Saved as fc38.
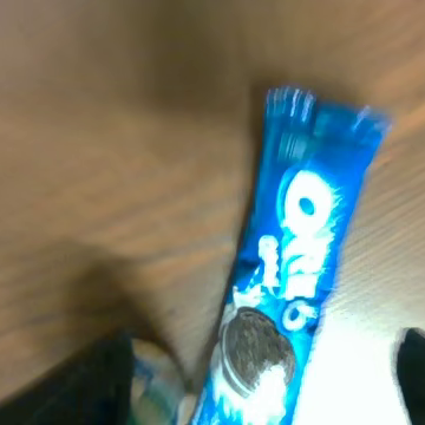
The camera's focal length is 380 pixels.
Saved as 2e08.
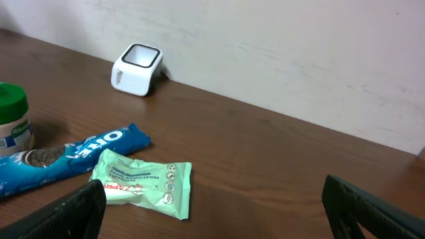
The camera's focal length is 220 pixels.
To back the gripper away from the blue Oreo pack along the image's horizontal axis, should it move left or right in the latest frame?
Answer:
right
